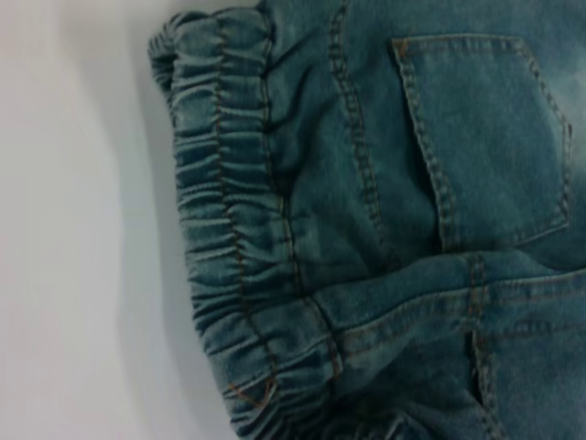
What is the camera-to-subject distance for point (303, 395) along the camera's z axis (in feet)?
0.69

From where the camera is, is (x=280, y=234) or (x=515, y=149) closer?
(x=280, y=234)

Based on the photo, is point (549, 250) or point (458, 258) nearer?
point (458, 258)

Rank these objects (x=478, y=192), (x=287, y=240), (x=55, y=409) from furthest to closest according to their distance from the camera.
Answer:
(x=478, y=192)
(x=287, y=240)
(x=55, y=409)

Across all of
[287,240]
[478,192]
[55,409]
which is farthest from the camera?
[478,192]

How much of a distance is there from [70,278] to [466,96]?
0.22 m

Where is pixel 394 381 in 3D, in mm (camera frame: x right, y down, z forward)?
(47, 69, 244)

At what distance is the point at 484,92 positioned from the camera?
30.8 cm

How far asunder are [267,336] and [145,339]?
44mm

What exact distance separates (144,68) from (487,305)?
181mm

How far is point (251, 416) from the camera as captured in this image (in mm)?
201

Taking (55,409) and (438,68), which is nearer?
(55,409)

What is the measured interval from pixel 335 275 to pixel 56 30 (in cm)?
14.0

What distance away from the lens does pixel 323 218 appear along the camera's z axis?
22.8cm

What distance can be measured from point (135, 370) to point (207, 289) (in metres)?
0.04

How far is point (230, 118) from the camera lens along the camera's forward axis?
21.5cm

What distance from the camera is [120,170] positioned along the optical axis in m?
0.20

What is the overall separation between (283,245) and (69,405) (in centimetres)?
9.2

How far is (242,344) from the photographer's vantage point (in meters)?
0.20

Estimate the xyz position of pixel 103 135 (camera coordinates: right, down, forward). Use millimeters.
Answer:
(-67, -32, 205)

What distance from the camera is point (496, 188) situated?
0.30 metres

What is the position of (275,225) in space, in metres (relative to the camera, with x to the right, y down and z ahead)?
(-0.004, 0.001, 0.216)

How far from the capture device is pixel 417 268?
24.6 centimetres
